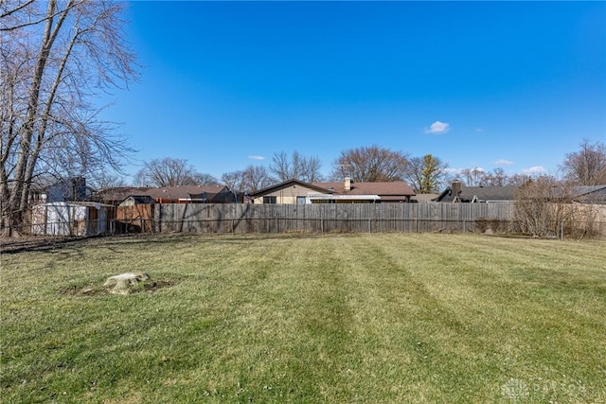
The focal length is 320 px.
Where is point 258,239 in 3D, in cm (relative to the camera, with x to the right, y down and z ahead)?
(-188, 162, 1381)

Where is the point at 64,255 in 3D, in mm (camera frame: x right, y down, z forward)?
(-6595, 1495, 8945)

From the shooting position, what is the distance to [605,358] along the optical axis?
307cm

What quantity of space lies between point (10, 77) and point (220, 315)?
925cm

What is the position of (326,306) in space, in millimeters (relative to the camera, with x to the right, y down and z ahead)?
(330, 1480, 4590)

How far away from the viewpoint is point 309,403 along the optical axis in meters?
2.38

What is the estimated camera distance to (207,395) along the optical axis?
2.46 metres

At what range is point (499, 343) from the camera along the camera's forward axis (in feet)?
11.1

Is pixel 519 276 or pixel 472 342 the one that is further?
pixel 519 276

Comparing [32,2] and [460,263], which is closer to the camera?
[460,263]

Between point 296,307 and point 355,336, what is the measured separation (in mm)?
1158

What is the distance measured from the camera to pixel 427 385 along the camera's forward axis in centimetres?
263

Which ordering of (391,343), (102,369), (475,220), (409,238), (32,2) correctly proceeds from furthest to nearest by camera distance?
(475,220), (409,238), (32,2), (391,343), (102,369)

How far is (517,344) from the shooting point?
335 centimetres

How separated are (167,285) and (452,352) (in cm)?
453

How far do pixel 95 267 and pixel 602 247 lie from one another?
51.1 feet

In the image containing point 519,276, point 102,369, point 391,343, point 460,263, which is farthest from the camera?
point 460,263

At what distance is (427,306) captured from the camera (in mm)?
4594

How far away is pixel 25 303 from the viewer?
15.1 ft

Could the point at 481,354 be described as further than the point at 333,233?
No

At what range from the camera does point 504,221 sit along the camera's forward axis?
53.6ft

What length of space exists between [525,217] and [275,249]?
12.7 meters

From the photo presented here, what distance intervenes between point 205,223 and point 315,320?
14.7m
